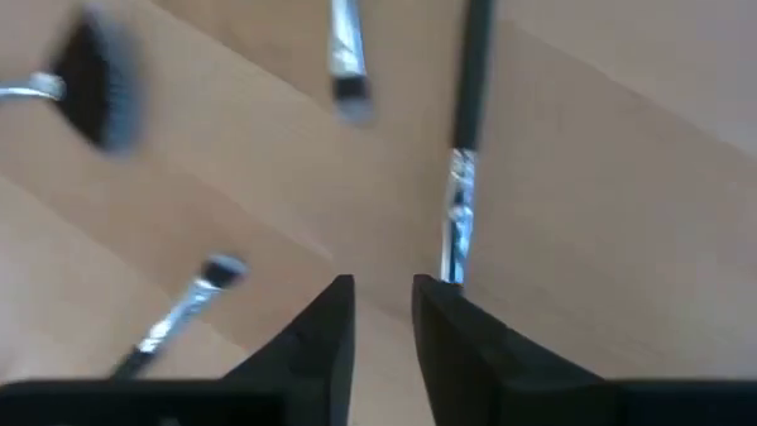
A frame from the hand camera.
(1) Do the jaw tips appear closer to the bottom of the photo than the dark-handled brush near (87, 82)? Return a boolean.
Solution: true
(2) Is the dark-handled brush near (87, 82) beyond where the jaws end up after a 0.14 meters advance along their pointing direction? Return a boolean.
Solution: false
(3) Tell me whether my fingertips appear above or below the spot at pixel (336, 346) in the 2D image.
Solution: above
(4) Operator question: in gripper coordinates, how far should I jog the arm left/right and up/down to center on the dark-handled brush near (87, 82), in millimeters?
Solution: 111 millimeters left; 53 millimeters up
